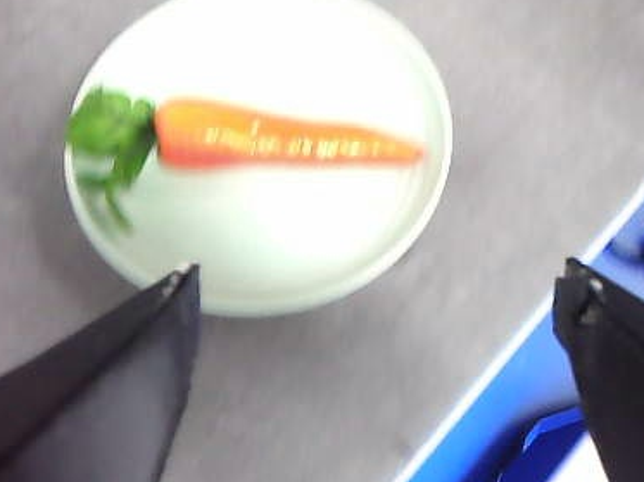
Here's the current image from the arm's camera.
Would moving the gripper 10cm in its pointing direction leave it still before the plate seen at (285,239)?
A) No
B) Yes
Answer:
B
For this image, determine the depth of the carrot seen at (116,128).
A) 10cm
B) 21cm
C) 5cm
D) 41cm
Answer:
D
How far does the plate seen at (285,239) sit to either side of the jaws?
A) right 5cm
B) left 5cm
Answer:
B
Check whether the carrot seen at (116,128) lies right of the TCP.
A) Yes
B) No
Answer:
B
